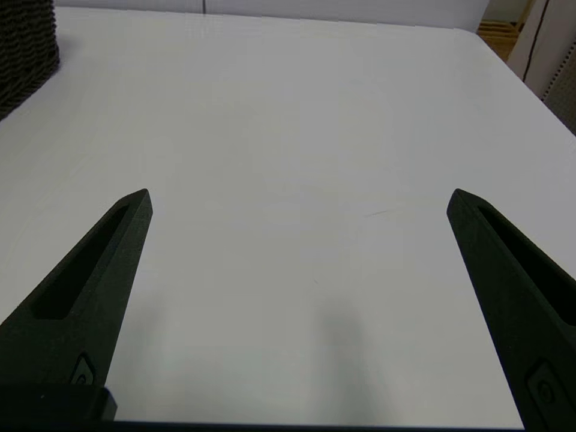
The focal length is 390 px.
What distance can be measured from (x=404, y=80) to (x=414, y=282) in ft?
0.979

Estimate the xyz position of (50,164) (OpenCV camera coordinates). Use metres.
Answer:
(-0.190, -0.042, 0.297)

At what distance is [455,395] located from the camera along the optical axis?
192 millimetres

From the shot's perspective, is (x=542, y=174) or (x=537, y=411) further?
(x=542, y=174)

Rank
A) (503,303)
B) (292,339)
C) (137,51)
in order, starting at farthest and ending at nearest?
(137,51) → (292,339) → (503,303)

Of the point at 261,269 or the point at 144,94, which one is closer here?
the point at 261,269

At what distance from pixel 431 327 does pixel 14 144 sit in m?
0.348

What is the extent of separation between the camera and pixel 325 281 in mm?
236

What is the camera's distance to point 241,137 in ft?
1.126

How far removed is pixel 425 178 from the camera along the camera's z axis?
12.62 inches

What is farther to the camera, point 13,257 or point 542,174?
point 542,174

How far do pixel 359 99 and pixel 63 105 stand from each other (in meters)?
0.298

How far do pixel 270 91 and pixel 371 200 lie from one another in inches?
7.36

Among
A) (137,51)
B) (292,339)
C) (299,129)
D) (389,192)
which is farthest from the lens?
(137,51)

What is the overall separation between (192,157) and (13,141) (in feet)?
0.516

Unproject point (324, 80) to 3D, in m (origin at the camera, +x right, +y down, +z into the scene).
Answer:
(0.041, -0.153, 0.441)

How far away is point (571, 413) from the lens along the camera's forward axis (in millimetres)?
77

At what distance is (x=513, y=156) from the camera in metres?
0.354

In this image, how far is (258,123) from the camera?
0.362m

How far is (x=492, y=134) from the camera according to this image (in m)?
0.380

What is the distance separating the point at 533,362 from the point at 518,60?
138.6 cm

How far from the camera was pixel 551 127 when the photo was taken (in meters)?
0.398

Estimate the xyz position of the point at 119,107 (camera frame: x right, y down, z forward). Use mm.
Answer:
(-166, -107, 370)
